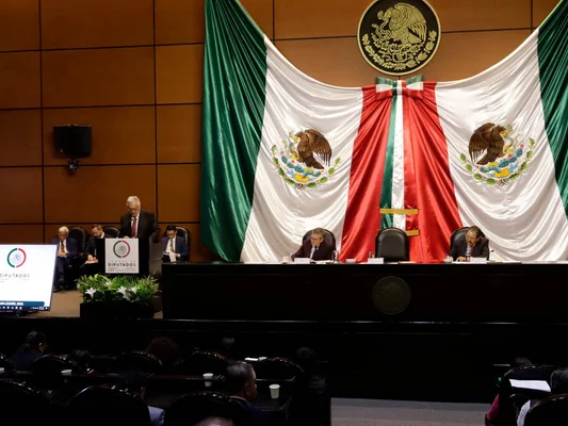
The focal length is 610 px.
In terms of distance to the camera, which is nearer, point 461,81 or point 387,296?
point 387,296

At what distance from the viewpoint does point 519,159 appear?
7.18 meters

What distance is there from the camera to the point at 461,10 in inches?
298

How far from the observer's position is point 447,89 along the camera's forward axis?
730 centimetres

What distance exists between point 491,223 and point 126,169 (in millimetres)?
4825

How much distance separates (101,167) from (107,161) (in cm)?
12

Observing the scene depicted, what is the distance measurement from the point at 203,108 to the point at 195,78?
59 centimetres

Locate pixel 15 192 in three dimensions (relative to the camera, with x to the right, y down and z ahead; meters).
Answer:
(-3.78, -0.29, 8.61)

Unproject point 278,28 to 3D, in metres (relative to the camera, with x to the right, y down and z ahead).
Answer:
(-0.07, -2.42, 7.94)

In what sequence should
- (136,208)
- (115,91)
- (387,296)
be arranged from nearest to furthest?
(387,296), (136,208), (115,91)

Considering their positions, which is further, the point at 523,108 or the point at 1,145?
the point at 1,145

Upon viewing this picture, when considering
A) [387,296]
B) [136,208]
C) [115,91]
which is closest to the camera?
[387,296]

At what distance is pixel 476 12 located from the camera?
24.8ft

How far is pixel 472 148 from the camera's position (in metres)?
7.24

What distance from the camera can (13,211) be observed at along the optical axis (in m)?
8.62

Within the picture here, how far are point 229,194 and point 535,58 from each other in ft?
13.1

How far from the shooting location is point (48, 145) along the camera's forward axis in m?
8.53

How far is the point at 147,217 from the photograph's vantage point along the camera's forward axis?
6.98 metres

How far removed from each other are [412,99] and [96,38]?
4391mm

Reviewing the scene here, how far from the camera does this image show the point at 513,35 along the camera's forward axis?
293 inches

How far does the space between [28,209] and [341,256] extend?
450 centimetres

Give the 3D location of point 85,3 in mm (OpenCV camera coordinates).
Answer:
(-2732, -2887, 8414)

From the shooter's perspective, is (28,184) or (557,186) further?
(28,184)
